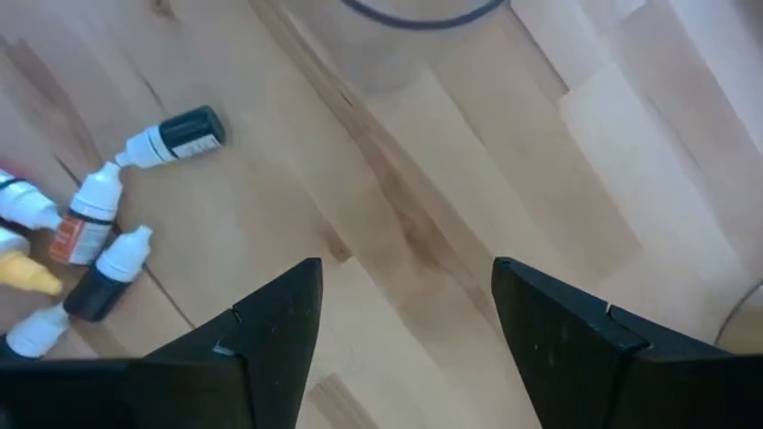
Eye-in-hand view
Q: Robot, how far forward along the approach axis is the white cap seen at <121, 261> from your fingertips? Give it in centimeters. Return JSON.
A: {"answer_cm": 6.2}
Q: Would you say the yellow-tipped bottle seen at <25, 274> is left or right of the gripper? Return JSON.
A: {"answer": "left"}
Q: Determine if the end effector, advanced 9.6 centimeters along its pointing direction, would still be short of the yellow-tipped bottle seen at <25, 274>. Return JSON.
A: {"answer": false}
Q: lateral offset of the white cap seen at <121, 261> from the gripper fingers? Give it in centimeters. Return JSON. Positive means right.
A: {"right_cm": -13.0}
